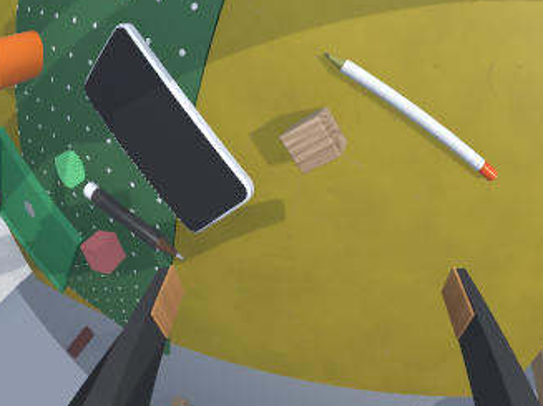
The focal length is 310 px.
<question>From the jaws, how far left or right is the cube seen at [103, 251]?
a. 199 mm right
b. 199 mm left</question>
<answer>b</answer>
<question>What is the distance between the camera and the marker seen at [128, 219]?
a. 363 mm
b. 939 mm
c. 226 mm
d. 584 mm</question>
<answer>c</answer>
<question>how much further does the gripper need to advance to be level with the pen seen at [414, 115]
a. 50 mm
b. 72 mm</question>
<answer>b</answer>
